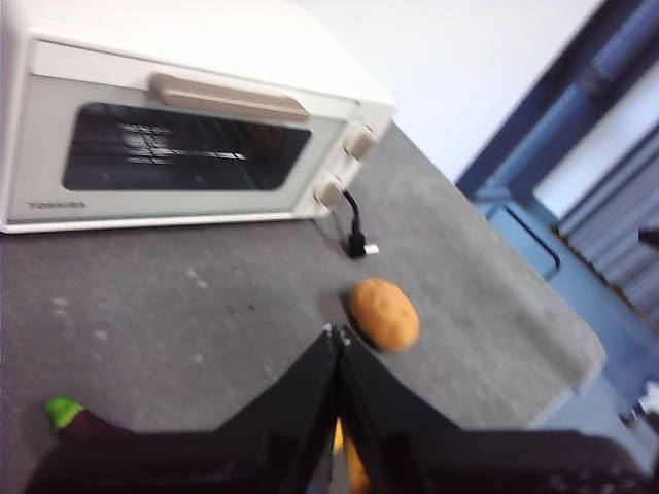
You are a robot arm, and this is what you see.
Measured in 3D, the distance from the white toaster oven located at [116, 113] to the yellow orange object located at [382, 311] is 316 mm.
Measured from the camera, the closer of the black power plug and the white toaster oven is the white toaster oven.
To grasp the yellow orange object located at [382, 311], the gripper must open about 88 mm.
